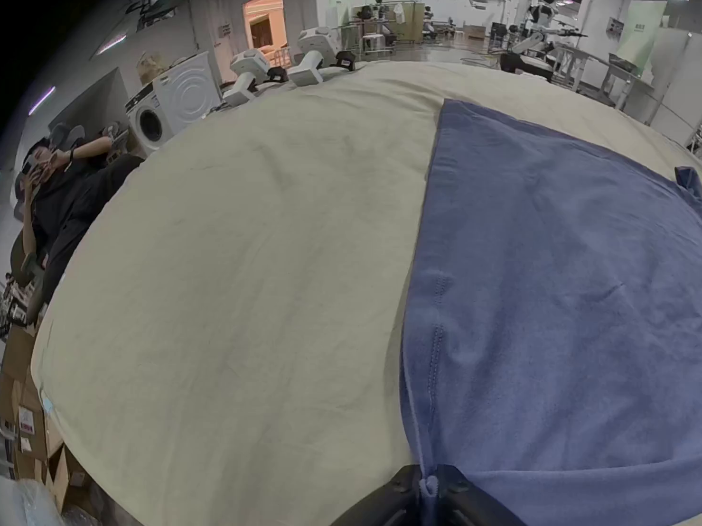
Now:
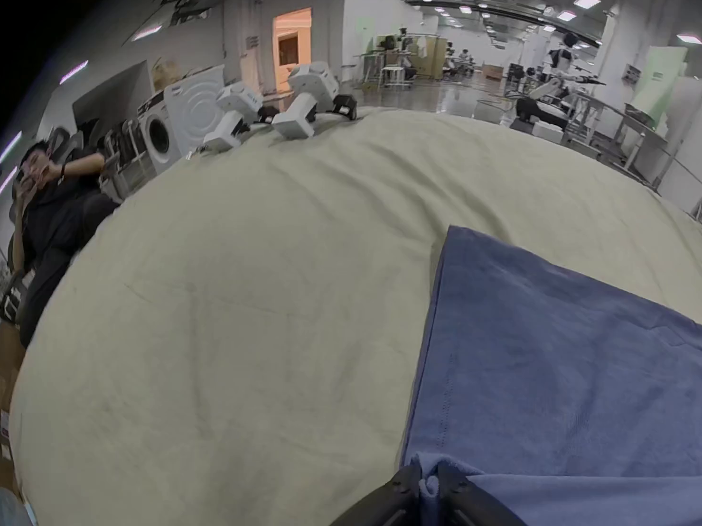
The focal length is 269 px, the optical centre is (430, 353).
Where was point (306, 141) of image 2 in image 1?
[318, 84]
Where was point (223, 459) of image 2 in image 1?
[304, 189]
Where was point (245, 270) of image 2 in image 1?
[307, 130]
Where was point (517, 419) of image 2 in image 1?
[504, 165]
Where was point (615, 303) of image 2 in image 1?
[573, 144]
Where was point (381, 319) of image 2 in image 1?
[410, 133]
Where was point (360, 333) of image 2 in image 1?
[398, 137]
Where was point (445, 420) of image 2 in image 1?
[458, 161]
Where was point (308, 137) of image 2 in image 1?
[319, 82]
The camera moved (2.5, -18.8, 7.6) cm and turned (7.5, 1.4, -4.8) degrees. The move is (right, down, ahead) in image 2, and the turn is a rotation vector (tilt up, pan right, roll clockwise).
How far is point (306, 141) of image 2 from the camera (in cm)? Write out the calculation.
In image 1: (318, 84)
Lens distortion: too large to triangulate
Depth ~ 38.1 cm
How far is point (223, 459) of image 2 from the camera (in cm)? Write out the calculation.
In image 1: (304, 189)
Lens distortion: too large to triangulate
Depth ~ 12.4 cm
